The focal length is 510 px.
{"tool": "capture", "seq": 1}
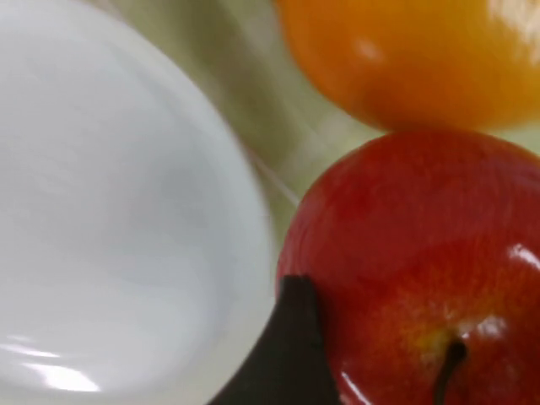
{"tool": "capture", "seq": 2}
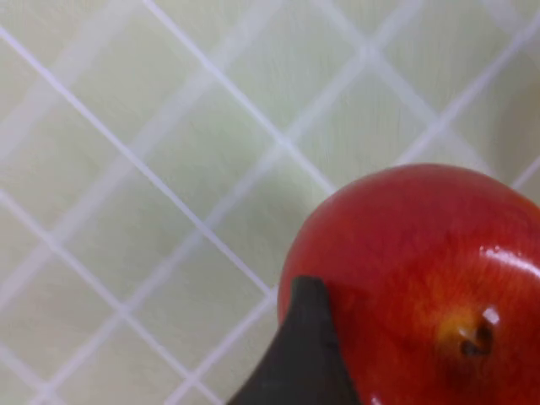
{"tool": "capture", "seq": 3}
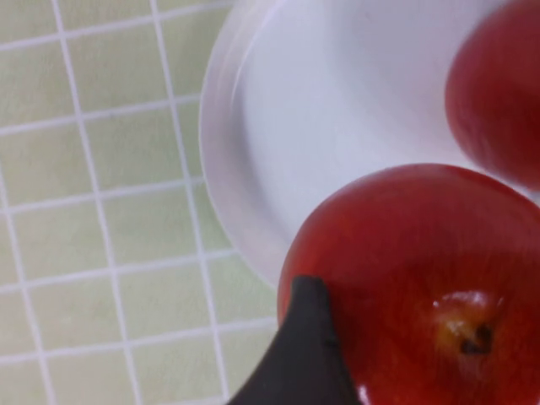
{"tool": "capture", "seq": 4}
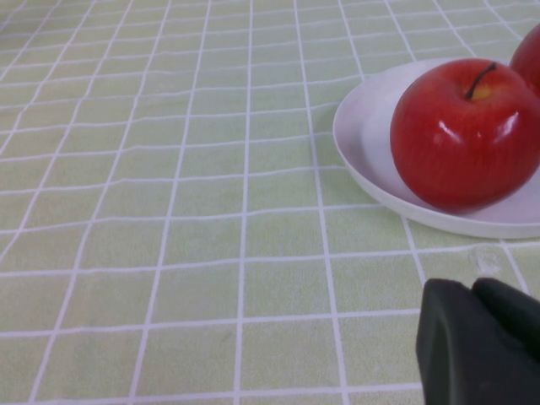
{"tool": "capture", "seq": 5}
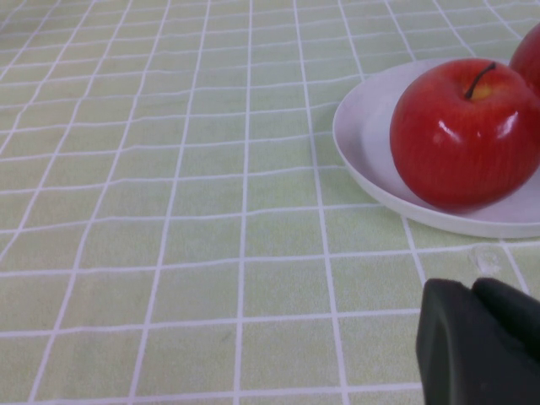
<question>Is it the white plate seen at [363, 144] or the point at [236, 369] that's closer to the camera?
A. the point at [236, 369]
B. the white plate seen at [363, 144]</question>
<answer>A</answer>
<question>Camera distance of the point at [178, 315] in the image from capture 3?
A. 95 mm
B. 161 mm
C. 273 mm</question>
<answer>C</answer>
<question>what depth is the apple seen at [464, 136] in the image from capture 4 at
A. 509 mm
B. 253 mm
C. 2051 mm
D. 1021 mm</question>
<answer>B</answer>
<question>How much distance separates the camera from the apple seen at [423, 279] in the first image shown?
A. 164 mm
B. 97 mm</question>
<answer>B</answer>
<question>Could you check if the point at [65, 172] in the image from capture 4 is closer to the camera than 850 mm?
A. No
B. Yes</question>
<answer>B</answer>
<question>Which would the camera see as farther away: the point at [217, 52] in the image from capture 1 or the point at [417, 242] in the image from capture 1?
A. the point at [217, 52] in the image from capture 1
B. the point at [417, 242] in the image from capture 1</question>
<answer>A</answer>
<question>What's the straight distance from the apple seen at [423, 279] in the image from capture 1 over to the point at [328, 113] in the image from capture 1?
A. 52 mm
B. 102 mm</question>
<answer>B</answer>
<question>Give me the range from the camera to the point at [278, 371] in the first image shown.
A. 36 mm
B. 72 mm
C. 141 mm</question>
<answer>B</answer>
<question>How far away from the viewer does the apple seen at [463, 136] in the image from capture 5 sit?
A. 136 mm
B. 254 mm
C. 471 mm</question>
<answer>B</answer>
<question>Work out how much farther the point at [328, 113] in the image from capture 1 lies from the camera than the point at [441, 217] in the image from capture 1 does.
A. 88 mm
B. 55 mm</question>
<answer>A</answer>
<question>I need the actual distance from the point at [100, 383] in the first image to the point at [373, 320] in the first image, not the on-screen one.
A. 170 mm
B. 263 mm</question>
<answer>A</answer>
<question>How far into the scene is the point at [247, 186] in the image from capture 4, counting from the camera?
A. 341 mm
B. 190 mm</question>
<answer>A</answer>
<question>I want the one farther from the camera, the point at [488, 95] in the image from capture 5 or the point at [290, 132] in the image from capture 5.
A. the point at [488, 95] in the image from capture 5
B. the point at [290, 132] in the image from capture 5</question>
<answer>B</answer>
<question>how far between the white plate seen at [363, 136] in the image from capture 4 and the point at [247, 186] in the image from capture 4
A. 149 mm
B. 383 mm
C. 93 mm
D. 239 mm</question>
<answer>C</answer>
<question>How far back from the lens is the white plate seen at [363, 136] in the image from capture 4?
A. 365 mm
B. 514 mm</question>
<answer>A</answer>
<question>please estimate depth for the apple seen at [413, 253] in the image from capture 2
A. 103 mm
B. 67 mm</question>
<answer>A</answer>
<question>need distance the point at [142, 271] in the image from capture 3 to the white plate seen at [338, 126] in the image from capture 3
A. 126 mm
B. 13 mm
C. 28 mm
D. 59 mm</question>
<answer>A</answer>
